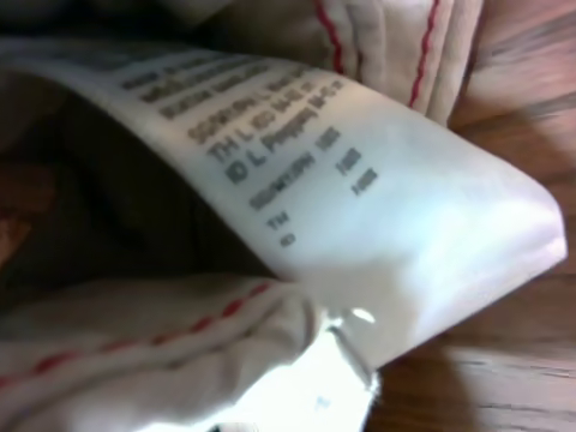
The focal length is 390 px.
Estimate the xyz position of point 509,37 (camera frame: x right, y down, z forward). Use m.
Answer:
(0.037, -0.030, 0.068)

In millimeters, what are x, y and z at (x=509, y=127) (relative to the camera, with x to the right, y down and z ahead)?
(40, -16, 73)

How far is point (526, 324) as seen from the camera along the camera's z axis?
83 mm

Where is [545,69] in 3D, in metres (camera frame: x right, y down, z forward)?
(0.042, -0.024, 0.067)

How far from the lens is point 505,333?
0.085m

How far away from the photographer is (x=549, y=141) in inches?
2.77

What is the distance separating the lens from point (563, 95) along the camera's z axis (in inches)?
2.63

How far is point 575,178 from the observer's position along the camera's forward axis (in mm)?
70

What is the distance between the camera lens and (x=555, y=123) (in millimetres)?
69

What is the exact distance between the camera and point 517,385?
8.8cm

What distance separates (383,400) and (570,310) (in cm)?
5.1

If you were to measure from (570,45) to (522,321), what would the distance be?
0.171ft

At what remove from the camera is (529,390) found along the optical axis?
8.7 centimetres

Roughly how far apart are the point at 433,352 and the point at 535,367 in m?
0.020

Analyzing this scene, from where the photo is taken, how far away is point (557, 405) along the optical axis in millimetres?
85
